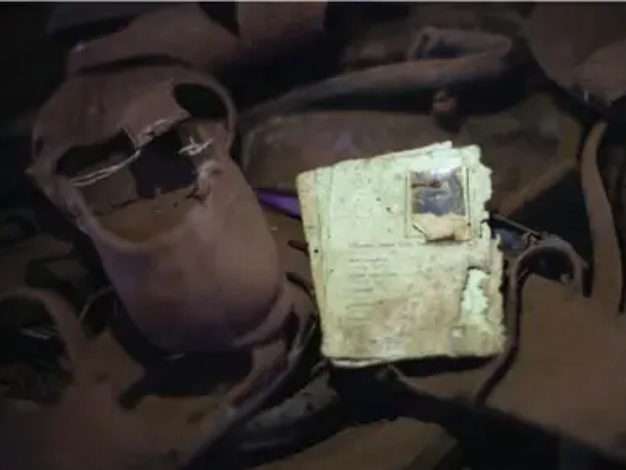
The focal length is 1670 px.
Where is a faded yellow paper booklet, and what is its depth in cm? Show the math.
Position in the image: (404, 256)
Opposite edges: (380, 156), (428, 357)
Apparent size = √((428 − 380)² + (357 − 156)²) = 207 px
Real size ≈ 13.0 cm
Depth = focal length × real size ÷ apparent size = 1670 × 13.0 ÷ 207 = 104.9 cm
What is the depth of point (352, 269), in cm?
104.6
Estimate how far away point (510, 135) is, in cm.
117.7
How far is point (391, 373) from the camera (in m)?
1.01
